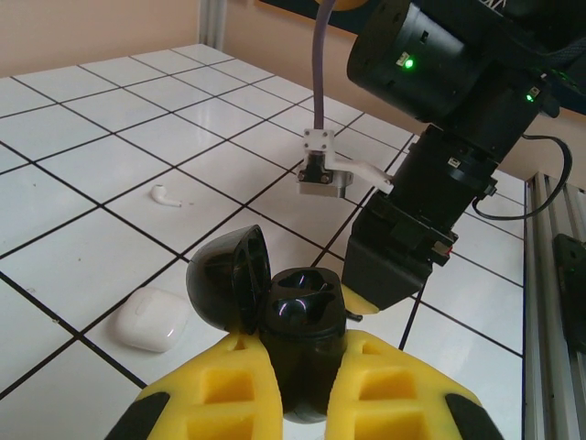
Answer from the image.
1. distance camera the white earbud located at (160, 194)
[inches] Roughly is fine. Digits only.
14
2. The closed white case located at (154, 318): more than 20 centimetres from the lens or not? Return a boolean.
true
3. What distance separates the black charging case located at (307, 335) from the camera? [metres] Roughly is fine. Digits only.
0.08
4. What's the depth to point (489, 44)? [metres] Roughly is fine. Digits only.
0.20
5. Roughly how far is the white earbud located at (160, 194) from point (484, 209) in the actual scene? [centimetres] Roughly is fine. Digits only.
42
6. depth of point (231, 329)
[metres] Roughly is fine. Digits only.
0.08
